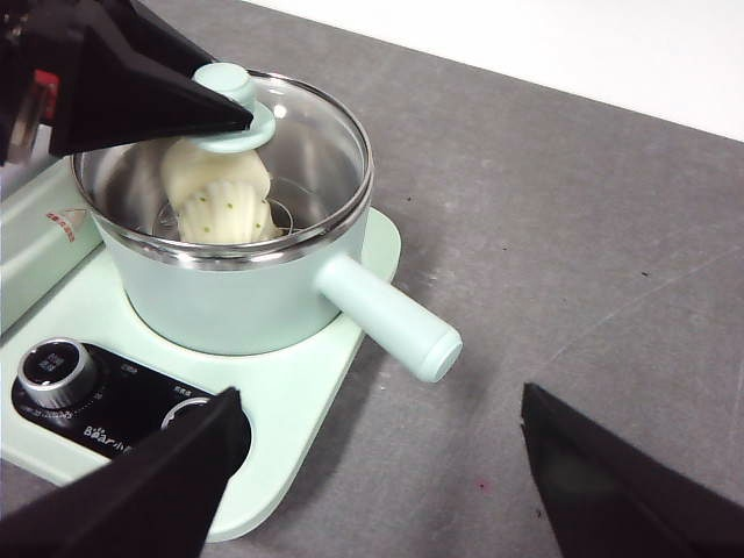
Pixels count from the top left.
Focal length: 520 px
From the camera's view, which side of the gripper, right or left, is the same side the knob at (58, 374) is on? left
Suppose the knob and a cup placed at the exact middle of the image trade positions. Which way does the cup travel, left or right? left
